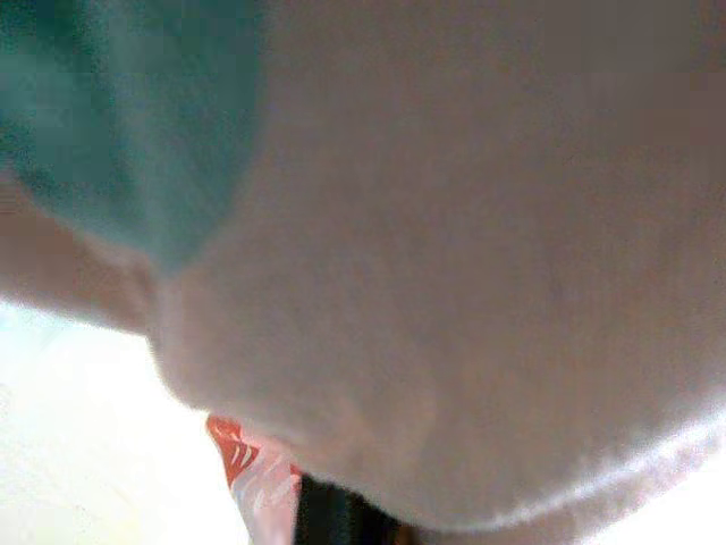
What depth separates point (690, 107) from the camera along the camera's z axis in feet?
0.20

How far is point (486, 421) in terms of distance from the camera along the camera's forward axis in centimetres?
6.9

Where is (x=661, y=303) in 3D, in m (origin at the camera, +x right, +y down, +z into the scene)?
(0.045, 0.006, 0.069)

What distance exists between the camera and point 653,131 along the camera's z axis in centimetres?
6.6

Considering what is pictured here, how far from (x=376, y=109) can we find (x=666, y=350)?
57 mm

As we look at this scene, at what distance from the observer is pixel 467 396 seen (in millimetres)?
70

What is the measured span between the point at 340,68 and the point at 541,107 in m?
0.03

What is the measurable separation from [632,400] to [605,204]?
0.098 ft

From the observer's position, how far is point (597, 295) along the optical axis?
7.0 cm

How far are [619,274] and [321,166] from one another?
50 mm

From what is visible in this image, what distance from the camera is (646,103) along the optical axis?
0.07m

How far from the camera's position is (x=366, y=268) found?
7.4 cm

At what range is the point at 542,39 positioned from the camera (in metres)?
0.07

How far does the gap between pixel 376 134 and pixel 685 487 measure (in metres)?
0.07

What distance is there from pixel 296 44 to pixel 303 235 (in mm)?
30

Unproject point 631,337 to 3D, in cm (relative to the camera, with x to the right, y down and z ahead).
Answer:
(4.0, 1.1, 6.9)

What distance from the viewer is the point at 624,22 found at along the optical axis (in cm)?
6.4

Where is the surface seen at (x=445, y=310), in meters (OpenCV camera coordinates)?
(0.013, 0.007, 0.072)
